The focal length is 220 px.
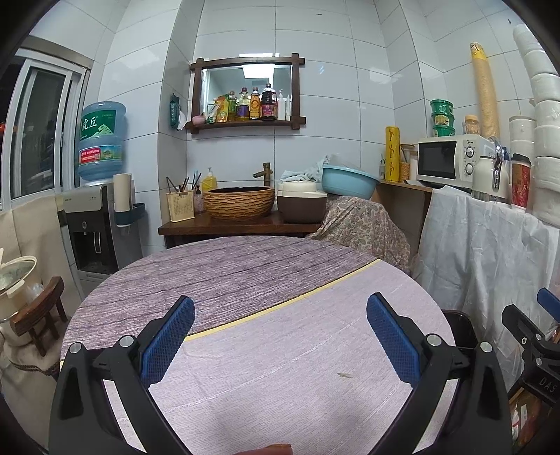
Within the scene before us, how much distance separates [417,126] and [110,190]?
169.3 centimetres

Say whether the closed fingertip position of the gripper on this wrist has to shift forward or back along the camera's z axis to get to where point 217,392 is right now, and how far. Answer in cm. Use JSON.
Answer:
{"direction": "forward", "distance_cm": 6.7}

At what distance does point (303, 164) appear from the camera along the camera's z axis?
133.0 centimetres

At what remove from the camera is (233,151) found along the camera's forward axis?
1.27 metres

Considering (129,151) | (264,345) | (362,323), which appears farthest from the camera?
(129,151)

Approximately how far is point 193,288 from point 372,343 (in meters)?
0.36

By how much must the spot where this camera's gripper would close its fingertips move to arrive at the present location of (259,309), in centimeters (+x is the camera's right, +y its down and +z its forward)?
(-3.8, 10.0, 23.7)

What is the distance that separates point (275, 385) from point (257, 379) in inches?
0.97

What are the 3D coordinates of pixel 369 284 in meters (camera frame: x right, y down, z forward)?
(0.197, 0.113, 0.446)

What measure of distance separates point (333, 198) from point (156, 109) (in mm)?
1025

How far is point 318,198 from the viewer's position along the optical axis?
0.92 m

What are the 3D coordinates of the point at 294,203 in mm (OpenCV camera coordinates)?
(59, -133, 923)

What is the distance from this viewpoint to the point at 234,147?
1268mm

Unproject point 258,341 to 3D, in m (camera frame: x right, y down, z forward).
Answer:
(-0.034, 0.160, 0.292)

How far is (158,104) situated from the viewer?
800 millimetres

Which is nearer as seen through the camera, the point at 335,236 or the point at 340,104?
the point at 335,236

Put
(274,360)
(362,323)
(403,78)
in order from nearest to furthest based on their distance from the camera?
(274,360) → (362,323) → (403,78)

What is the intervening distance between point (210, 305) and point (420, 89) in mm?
1518

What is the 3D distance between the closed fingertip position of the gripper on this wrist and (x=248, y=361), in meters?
0.19

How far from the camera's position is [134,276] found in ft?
1.46

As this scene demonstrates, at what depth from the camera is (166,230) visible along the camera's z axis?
3.099 ft

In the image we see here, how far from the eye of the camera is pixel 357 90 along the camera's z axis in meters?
1.19

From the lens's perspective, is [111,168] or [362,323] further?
[111,168]

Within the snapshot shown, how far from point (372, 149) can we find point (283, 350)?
1.44 m

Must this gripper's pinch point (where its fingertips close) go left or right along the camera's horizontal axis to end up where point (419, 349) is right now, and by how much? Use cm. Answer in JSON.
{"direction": "right", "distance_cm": 5.3}

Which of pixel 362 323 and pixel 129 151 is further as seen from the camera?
pixel 129 151

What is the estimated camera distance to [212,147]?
1.26 metres
